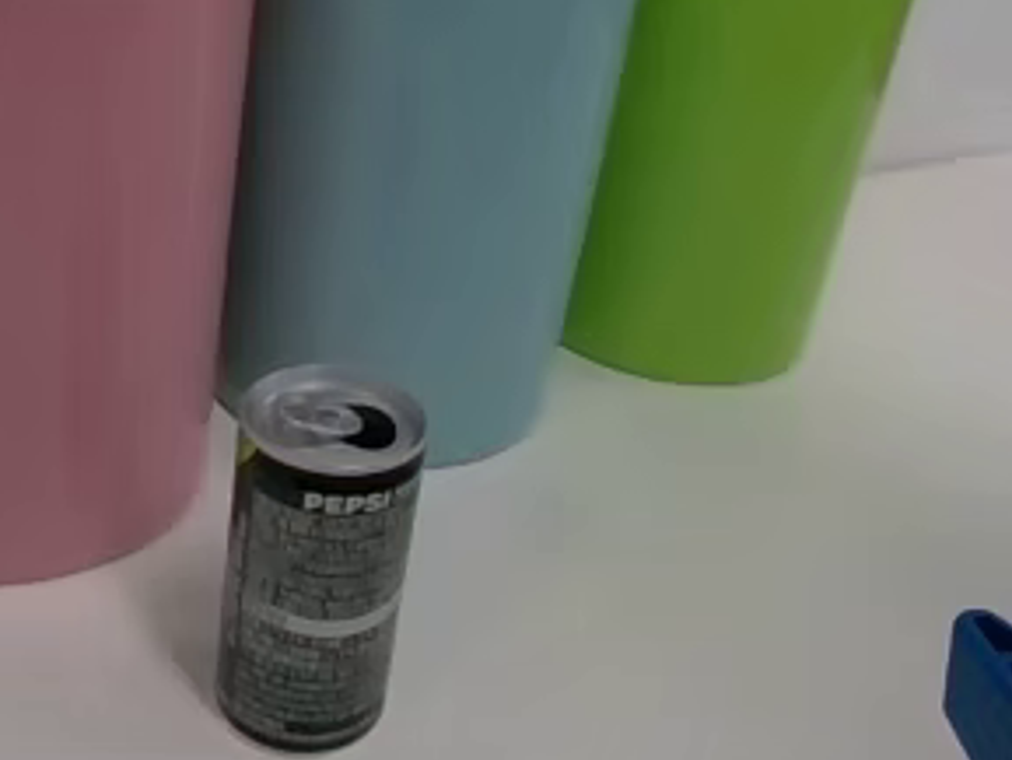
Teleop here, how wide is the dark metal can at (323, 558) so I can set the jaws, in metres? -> ~0.050 m
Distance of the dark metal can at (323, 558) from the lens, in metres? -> ~0.371 m
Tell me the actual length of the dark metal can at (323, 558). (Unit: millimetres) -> ~111 mm
